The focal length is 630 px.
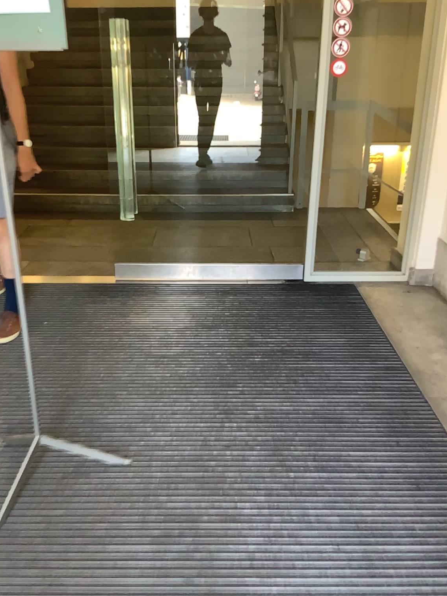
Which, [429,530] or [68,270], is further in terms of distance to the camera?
[68,270]

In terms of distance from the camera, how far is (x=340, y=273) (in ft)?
13.7

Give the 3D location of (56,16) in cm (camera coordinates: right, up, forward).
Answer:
(-43, 72, 162)

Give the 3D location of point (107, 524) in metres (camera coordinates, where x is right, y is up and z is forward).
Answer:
(-0.37, -0.73, 2.01)

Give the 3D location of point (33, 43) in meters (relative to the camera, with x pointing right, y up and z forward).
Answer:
(-0.50, 0.67, 1.66)

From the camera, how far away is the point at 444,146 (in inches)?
149

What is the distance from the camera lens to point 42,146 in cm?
465

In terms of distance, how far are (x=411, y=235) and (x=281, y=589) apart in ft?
8.85

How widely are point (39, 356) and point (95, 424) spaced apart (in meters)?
0.70

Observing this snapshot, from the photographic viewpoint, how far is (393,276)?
4133mm

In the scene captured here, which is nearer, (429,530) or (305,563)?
(305,563)

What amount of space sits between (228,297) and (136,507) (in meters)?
1.93

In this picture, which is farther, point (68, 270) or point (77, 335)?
point (68, 270)

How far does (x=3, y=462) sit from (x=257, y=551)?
1.00m

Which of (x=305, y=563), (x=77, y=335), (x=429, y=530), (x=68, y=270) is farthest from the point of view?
(x=68, y=270)

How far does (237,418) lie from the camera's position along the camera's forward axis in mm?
2599

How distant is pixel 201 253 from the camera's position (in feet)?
14.7

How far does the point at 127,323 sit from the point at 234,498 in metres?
1.55

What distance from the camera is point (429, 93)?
3721mm

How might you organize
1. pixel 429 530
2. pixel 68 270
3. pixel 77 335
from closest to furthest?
pixel 429 530
pixel 77 335
pixel 68 270

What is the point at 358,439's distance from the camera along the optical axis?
8.10 ft

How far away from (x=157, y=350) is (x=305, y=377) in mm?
756

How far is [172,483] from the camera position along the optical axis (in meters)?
2.20
